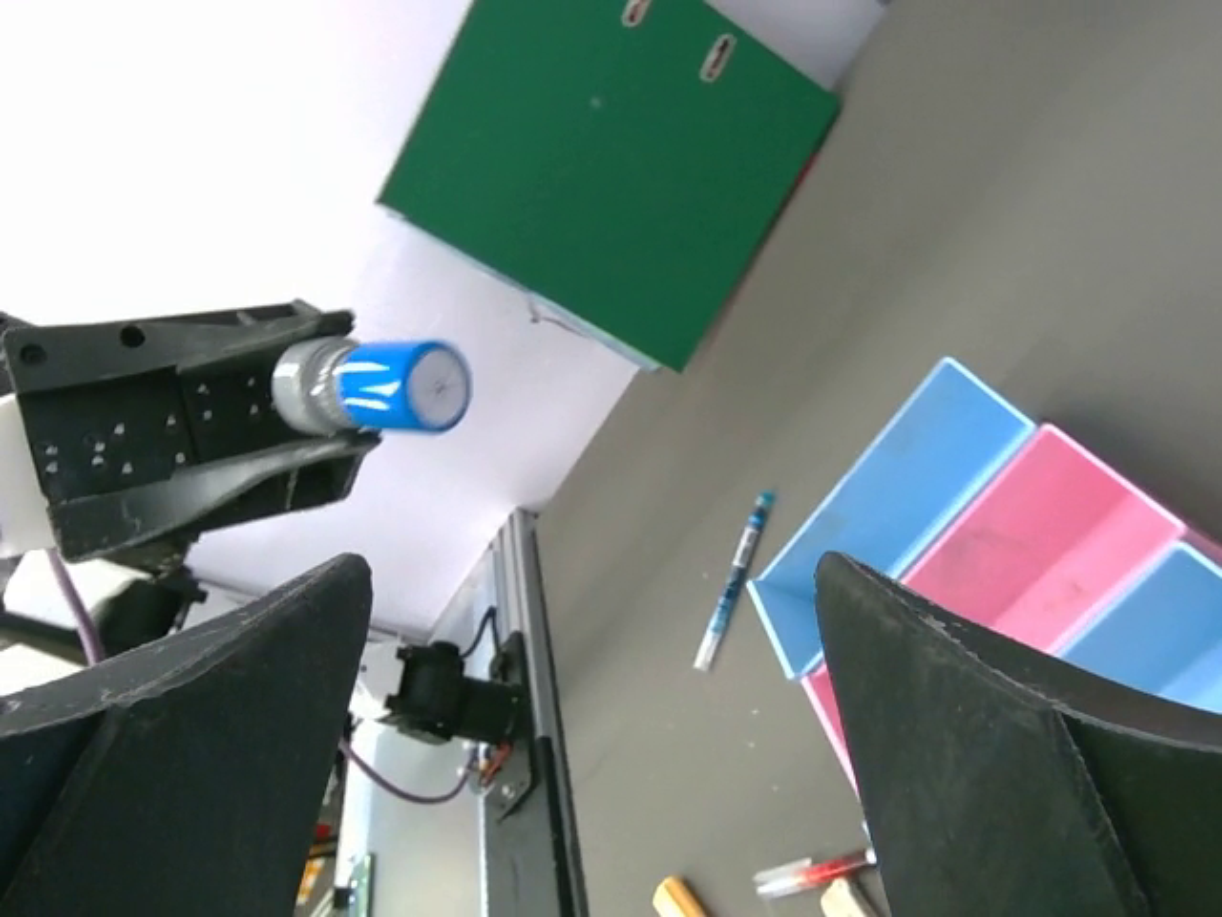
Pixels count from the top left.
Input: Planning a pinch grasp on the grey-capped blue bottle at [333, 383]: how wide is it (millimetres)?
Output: 24 millimetres
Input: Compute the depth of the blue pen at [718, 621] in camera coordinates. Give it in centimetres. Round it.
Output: 56 centimetres
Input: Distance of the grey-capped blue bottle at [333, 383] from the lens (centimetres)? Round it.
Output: 23 centimetres
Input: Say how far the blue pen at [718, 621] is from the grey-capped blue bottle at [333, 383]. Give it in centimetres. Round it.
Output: 40 centimetres
